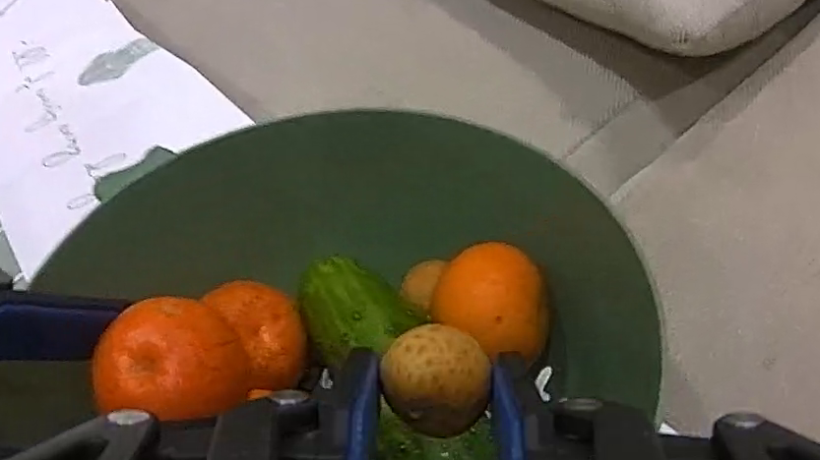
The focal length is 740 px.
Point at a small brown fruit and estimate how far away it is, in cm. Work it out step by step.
Location: (435, 378)
Edge pixels: (397, 338), (477, 419)
Size in the image = √((477 - 397)² + (419 - 338)²) = 114 px
Real size ≈ 2.2 cm
Depth = focal length · real size / size in the image = 740 · 2.2 / 114 = 14.3 cm
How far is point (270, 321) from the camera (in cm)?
24.8
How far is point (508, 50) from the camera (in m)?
0.416
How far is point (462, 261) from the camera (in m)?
0.229
